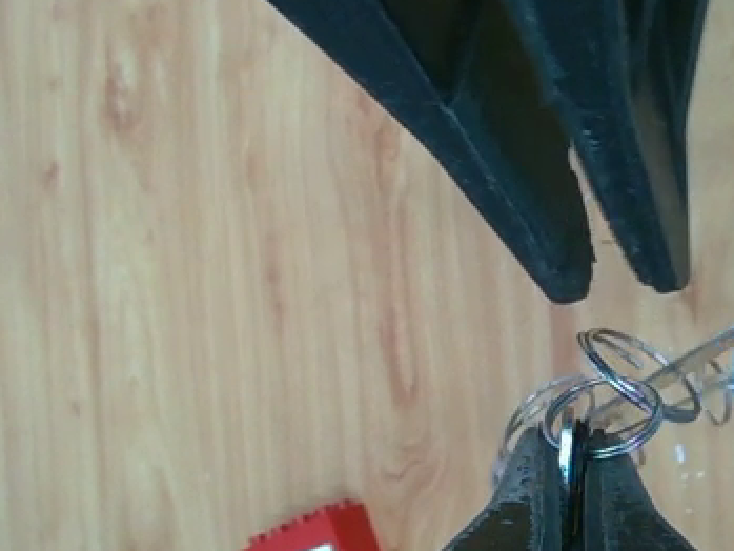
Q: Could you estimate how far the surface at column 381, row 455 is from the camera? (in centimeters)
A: 49.4cm.
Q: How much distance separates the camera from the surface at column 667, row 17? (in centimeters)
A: 13.8cm.
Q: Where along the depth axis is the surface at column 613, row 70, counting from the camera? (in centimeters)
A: 11.5cm.
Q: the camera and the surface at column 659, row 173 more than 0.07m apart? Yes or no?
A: Yes.
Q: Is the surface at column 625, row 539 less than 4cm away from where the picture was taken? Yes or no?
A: No.
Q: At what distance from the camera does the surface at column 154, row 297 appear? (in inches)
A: 23.3in.
